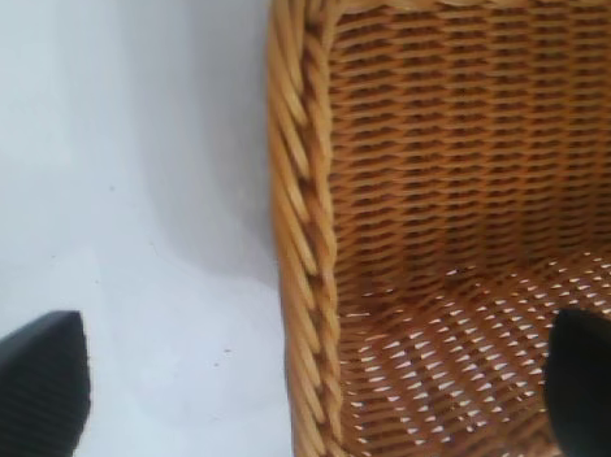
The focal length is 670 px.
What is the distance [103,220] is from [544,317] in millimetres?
184

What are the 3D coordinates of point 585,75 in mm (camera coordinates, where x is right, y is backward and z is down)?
(119, -282, -65)

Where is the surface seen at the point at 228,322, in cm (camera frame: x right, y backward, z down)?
(-3.1, -27.3, 3.8)

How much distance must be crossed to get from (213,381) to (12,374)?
188 mm

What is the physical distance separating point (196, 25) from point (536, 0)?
13.0 cm

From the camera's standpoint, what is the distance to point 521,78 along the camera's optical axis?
27.2cm

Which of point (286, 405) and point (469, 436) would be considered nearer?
point (469, 436)

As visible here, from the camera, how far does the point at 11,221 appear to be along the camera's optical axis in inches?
8.94

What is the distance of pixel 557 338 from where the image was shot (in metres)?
0.120

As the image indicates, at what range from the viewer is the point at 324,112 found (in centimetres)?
16.1

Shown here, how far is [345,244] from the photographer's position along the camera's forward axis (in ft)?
0.890

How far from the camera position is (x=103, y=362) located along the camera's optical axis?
25.9 cm

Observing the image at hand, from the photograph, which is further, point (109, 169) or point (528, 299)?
point (528, 299)

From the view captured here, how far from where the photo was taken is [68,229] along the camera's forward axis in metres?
0.235

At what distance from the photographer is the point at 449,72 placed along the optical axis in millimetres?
257

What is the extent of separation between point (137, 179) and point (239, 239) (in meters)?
0.046

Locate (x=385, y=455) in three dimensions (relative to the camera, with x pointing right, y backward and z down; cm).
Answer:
(2.7, -22.7, 7.6)

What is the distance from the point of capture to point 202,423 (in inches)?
11.31

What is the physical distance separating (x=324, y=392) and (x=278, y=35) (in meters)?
0.097

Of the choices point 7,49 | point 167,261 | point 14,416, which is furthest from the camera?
point 167,261

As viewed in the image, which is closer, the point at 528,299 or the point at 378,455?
the point at 378,455

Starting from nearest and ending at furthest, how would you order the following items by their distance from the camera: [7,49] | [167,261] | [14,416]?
1. [14,416]
2. [7,49]
3. [167,261]

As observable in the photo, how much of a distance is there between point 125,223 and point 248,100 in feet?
0.205
